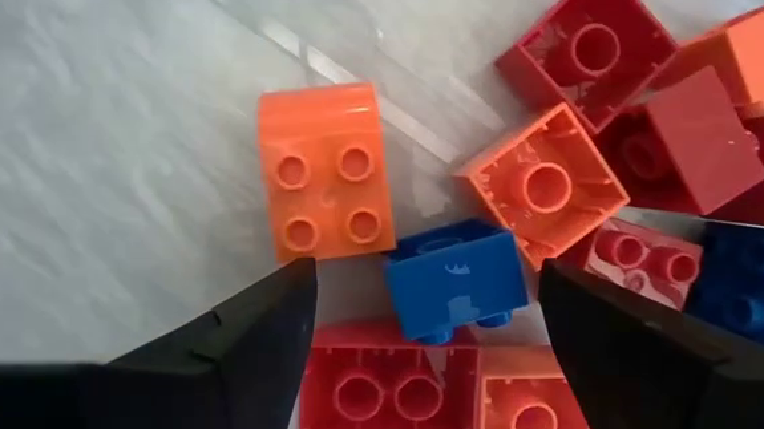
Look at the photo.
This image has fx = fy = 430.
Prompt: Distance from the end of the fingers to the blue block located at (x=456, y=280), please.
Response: Straight-line range from the fingertips to the blue block located at (x=456, y=280): 0.8 centimeters.

